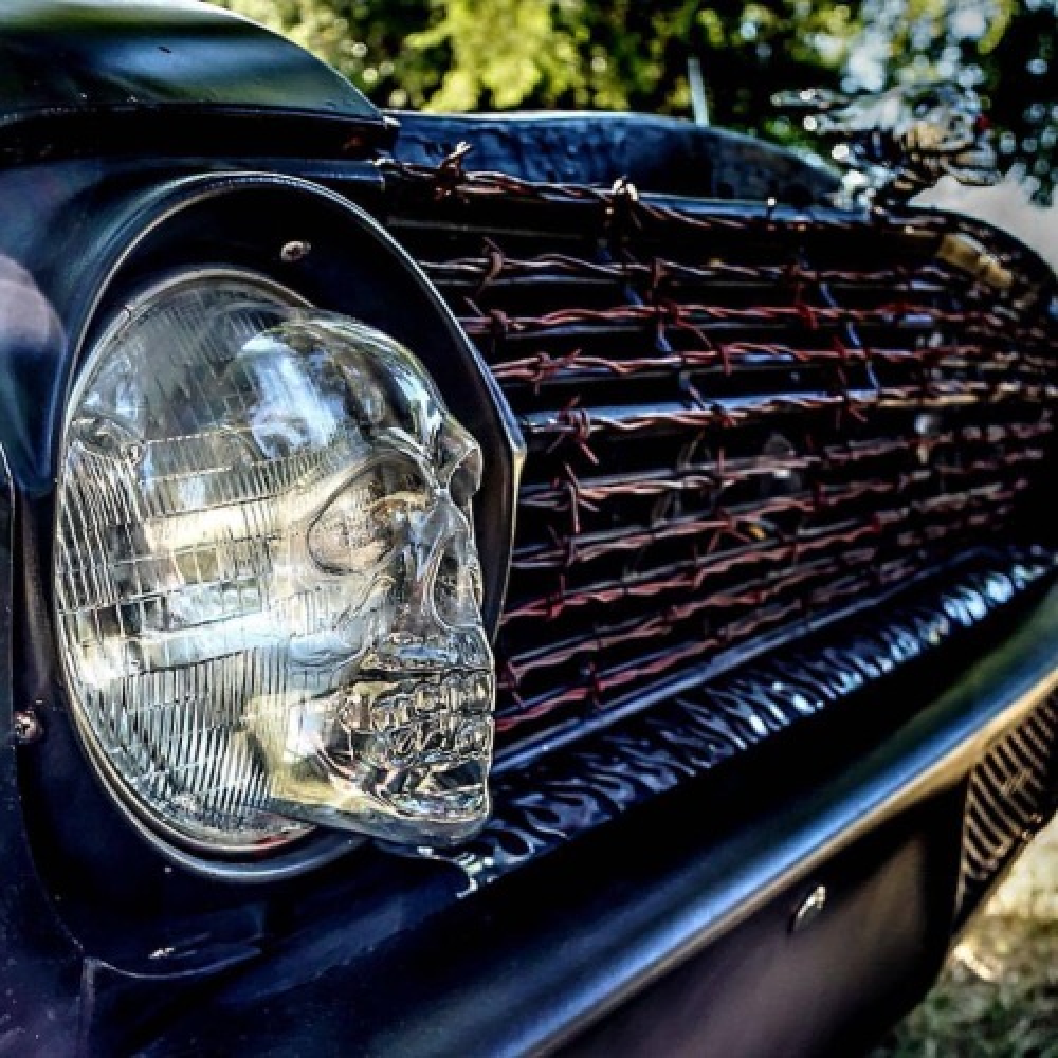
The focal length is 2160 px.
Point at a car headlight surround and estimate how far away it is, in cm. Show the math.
Pixel: (151, 568)
Opposite edges: (163, 847), (233, 180)
Span in pixels = sqrt((233 - 163)^2 + (847 - 180)^2) = 671 px
True span: about 19.7 cm
Distance = focal length * true span / span in pixels = 2160 * 19.7 / 671 = 63.4 cm
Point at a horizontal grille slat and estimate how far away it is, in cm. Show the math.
Pixel: (726, 413)
Opposite edges: (523, 426), (1050, 400)
Span in pixels = sqrt((1050 - 523)^2 + (426 - 400)^2) = 528 px
True span: about 22.6 cm
Distance = focal length * true span / span in pixels = 2160 * 22.6 / 528 = 92.5 cm
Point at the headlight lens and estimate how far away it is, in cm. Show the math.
Pixel: (271, 576)
Opposite edges: (199, 271), (335, 826)
Span in pixels = sqrt((335 - 199)^2 + (826 - 271)^2) = 571 px
True span: about 17.2 cm
Distance = focal length * true span / span in pixels = 2160 * 17.2 / 571 = 65.1 cm
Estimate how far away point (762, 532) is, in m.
0.978
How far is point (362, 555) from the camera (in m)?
0.661
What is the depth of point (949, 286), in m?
1.162
